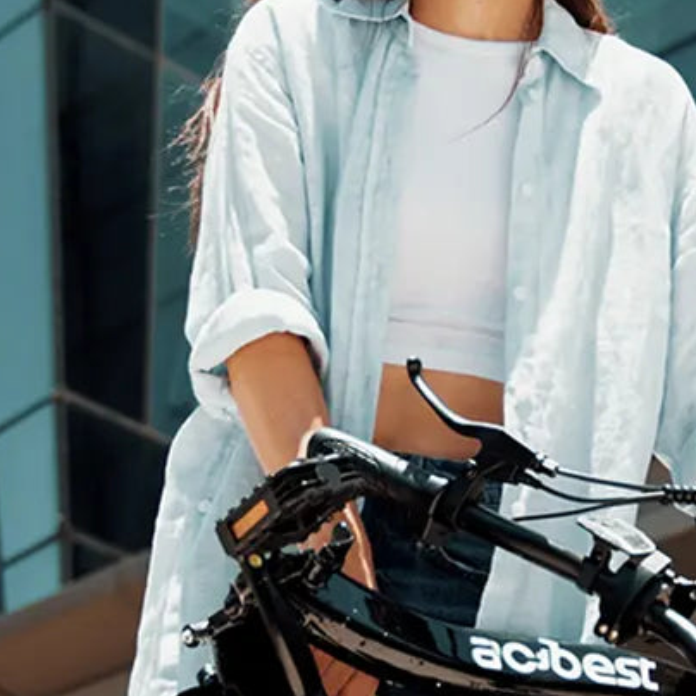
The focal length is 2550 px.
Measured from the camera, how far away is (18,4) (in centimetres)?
2267

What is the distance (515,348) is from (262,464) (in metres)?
0.35

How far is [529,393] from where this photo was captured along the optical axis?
9.43 ft

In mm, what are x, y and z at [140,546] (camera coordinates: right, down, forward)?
(-1624, 1556, 19981)

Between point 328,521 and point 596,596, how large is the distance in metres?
0.32

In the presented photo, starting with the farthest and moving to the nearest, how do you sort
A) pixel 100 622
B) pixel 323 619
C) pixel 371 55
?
pixel 100 622, pixel 371 55, pixel 323 619

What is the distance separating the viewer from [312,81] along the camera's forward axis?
10.1ft

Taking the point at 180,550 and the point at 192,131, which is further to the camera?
the point at 192,131

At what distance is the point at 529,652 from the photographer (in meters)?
2.53

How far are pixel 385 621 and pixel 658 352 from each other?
0.66 meters

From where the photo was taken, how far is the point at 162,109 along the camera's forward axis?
22.4m

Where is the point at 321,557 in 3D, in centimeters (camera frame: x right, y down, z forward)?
(-3, 20, 250)

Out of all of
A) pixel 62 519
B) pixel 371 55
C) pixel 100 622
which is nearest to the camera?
pixel 371 55

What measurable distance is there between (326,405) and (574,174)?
1.56ft

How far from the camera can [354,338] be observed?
2.90 m

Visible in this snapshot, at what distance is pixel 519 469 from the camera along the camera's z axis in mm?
2535

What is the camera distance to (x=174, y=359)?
21008 mm

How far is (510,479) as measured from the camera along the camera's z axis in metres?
2.53

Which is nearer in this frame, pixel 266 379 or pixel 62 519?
pixel 266 379

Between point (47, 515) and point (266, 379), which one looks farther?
point (47, 515)

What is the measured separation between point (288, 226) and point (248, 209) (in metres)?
0.05

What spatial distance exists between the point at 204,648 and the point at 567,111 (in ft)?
2.68

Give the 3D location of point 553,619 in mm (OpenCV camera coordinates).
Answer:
(226, 298, 2794)
